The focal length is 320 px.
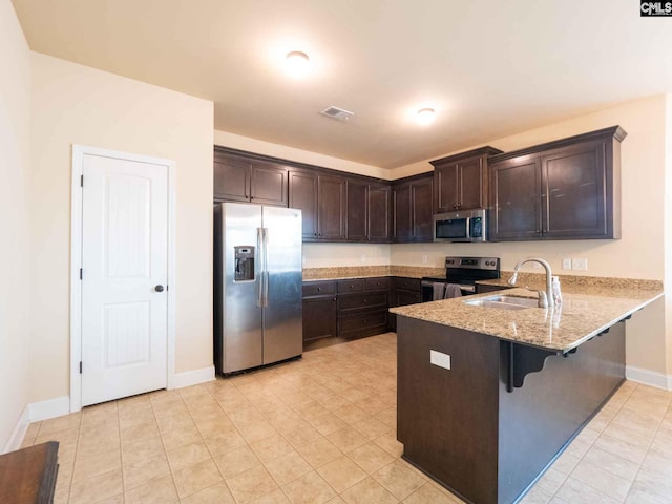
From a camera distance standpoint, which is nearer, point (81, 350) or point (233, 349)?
point (81, 350)

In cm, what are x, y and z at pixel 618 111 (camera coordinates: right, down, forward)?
(283, -140, 316)

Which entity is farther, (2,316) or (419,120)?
(419,120)

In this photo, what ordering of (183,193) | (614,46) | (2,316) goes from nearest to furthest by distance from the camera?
(2,316) → (614,46) → (183,193)

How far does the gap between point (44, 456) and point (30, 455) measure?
4 cm

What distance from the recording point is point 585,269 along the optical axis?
3.38 meters

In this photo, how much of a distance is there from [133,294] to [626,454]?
12.5 feet

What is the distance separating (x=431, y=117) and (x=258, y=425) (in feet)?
11.0

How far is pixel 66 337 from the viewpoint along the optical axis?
251 centimetres

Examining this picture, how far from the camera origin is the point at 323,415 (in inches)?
97.7

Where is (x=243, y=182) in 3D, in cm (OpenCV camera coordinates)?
(-110, -83, 375)

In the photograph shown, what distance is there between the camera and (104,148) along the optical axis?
264 centimetres

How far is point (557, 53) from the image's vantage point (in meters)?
2.33

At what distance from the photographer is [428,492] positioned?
1.69 metres

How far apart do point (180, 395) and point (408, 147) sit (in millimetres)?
4051

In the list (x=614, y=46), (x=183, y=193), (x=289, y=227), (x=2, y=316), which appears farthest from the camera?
(x=289, y=227)

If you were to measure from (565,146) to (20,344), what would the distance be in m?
4.98

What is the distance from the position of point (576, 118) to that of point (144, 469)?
4.89m

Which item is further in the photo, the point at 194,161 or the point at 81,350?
the point at 194,161

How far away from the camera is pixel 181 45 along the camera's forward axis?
2295 millimetres

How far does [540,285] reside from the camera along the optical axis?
3.54 m

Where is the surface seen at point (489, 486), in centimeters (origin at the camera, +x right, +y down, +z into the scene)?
(74, 113, 153)

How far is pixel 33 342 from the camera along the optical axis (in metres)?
2.39
